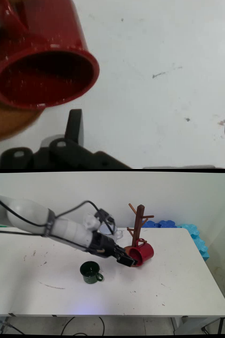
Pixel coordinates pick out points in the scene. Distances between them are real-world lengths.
Going straight from the spot at pixel (67, 153) to the spot at pixel (203, 144) covers 307 millimeters.
For the spot at pixel (222, 100) versus the spot at pixel (28, 62), the deeper object is the spot at pixel (222, 100).
The 3D distance between the spot at pixel (28, 62) and the spot at pixel (208, 61) comes to 259 millimeters.
The spot at pixel (67, 153) lies at roughly 128 millimeters from the camera.
Measured from the camera, the spot at pixel (203, 144) is 403 millimeters away.
From the viewpoint, the spot at pixel (19, 122) is farther than the spot at pixel (70, 26) by approximately 55 millimeters.
The camera sees the spot at pixel (208, 61) at a depth of 470 millimeters.
